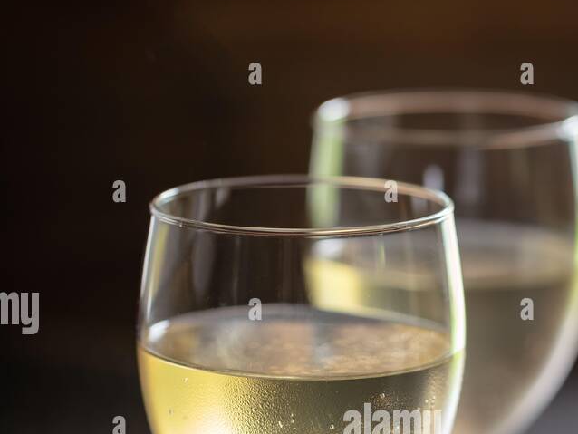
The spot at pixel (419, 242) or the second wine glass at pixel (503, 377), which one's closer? The spot at pixel (419, 242)
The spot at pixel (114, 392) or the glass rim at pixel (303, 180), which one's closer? The glass rim at pixel (303, 180)
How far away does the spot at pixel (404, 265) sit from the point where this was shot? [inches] ~21.7 in
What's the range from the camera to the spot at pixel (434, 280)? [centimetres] ~56.0 cm
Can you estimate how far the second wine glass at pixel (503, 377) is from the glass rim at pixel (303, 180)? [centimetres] ~9.6 cm
